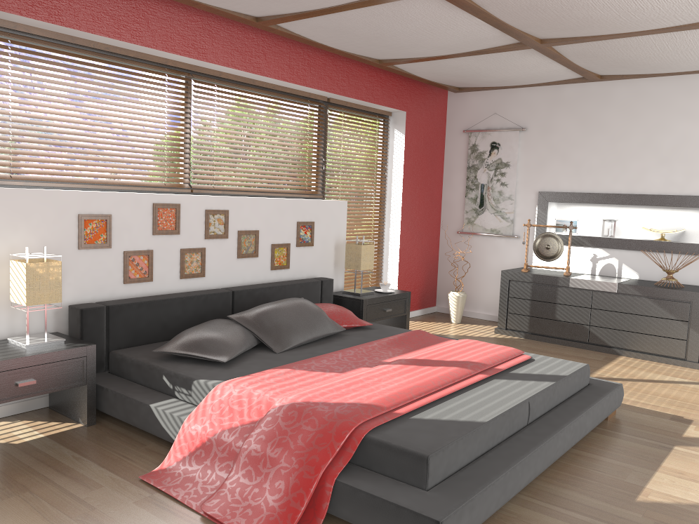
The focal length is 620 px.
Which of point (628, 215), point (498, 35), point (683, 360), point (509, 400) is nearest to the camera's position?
point (509, 400)

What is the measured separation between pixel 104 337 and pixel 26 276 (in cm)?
62

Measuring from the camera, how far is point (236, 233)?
4442 mm

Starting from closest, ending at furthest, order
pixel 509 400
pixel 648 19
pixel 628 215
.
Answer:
1. pixel 509 400
2. pixel 648 19
3. pixel 628 215

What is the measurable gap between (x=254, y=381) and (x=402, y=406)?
2.37ft

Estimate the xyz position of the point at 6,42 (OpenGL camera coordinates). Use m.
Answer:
(-1.86, 1.19, -3.38)

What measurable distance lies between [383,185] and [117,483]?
4.27 metres

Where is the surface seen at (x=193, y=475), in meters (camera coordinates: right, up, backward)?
(-0.65, -0.89, -2.59)

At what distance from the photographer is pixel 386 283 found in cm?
539

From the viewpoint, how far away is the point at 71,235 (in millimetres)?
3492

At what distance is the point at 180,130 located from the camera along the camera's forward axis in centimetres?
431

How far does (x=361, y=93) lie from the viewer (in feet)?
18.3

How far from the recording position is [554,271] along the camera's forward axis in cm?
595

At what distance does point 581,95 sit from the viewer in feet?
19.3

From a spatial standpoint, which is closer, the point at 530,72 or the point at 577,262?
the point at 530,72

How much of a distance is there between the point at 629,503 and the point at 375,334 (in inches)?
78.0

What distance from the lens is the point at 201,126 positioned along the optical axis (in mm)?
4464

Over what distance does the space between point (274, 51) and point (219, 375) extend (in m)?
2.67

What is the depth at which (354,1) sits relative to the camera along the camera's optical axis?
3629 millimetres

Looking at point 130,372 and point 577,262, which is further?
point 577,262

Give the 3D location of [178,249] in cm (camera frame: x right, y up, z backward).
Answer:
(-112, 8, -407)

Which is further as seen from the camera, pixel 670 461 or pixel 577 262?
pixel 577 262

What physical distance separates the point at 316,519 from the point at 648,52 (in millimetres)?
3901
